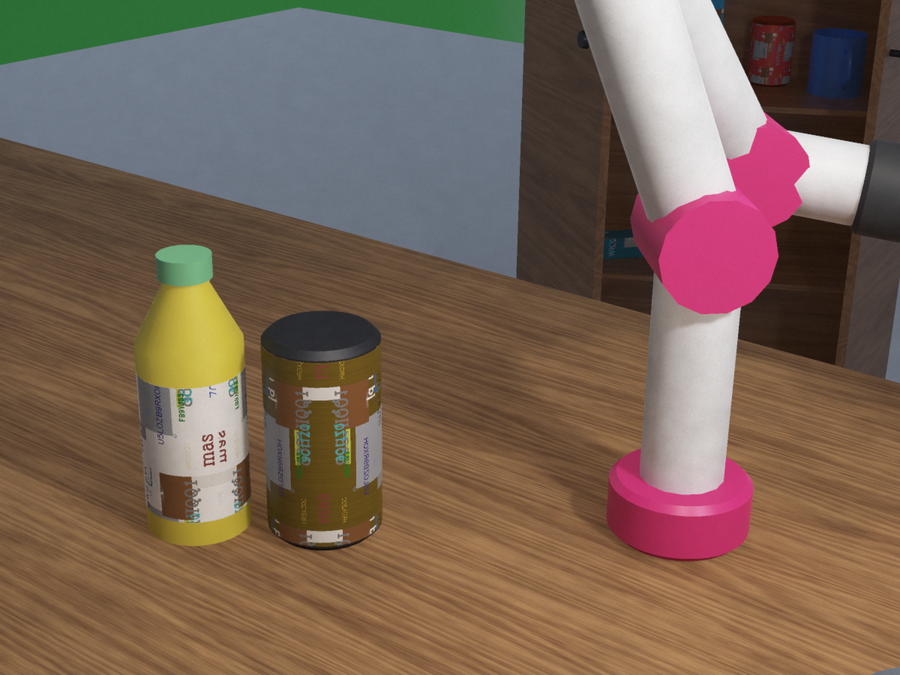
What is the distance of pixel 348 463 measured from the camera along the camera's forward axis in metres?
0.786

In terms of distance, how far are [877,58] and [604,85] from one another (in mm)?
1402

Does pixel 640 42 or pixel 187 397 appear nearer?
pixel 640 42

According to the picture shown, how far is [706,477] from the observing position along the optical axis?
79.9 centimetres

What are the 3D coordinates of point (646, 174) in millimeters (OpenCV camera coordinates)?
(100, -83, 736)

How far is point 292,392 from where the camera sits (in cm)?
76.8

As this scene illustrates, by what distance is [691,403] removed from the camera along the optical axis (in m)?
0.779

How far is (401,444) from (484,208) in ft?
9.708

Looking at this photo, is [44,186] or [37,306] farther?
[44,186]

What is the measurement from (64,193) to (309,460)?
73.7 centimetres

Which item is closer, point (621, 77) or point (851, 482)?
point (621, 77)

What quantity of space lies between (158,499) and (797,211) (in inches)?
15.98

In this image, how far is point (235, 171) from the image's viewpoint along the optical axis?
13.598 feet

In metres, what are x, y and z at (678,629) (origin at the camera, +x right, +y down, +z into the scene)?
(0.118, 0.151, 0.741)

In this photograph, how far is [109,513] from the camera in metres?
0.843

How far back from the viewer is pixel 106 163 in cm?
419.8

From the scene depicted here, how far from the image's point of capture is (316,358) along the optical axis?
75.8 centimetres

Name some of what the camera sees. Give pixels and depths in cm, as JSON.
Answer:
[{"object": "bottle", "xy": [193, 406], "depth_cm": 77.7}]
